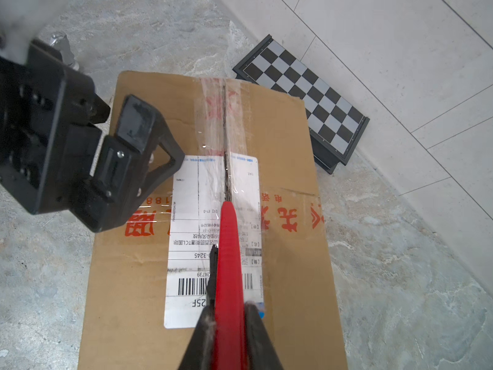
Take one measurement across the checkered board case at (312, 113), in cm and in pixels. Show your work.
Actual size: about 24.7 cm
Edges: (246, 56), (353, 149)
Apparent size = sqrt((353 - 246)^2 + (149 - 56)^2) = 142 px
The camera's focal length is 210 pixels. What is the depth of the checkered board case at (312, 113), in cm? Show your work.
Distance = focal length * actual size / apparent size = 210 * 24.7 / 142 = 36.5 cm
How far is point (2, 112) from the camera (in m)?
0.087
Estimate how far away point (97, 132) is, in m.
0.103
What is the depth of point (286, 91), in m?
0.370
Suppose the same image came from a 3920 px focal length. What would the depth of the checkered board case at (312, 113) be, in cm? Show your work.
Distance = focal length * actual size / apparent size = 3920 * 24.7 / 142 = 681.9 cm
